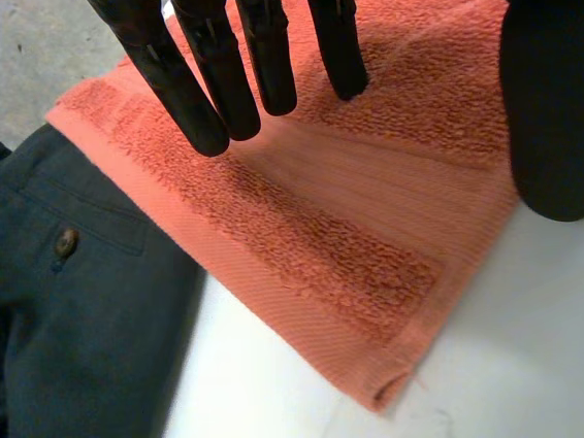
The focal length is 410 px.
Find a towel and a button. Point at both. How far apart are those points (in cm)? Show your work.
Towel: at (349, 222), depth ≈ 13.6 cm
Button: at (67, 241), depth ≈ 20.5 cm
Offset across the image ≈ 14.2 cm
Depth offset = 20.5 - 13.6 = 6.9 cm
Distance = sqrt(offset across the image^2 + depth offset^2) = sqrt(14.2^2 + 6.9^2) = 15.8 cm
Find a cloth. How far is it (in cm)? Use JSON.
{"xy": [99, 306], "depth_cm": 17.3}
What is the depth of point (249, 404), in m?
0.12
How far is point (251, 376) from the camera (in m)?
0.13
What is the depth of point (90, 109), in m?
0.26
